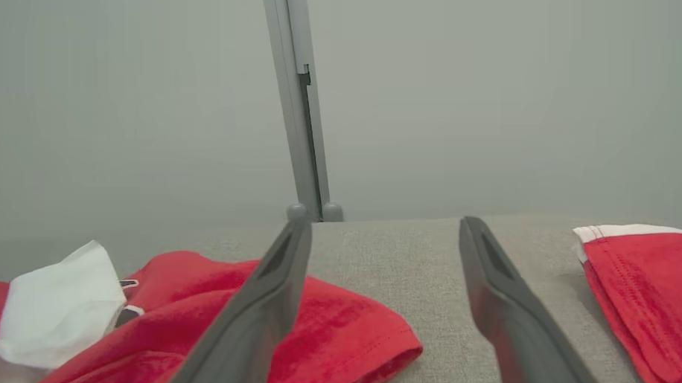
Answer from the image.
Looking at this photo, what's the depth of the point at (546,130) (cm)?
Close to 61.2 cm.
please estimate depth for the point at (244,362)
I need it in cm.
That's 6.6 cm.
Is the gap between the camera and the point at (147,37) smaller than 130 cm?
yes
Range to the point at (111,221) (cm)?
About 79.3 cm from the camera.
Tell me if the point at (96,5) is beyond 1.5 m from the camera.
no
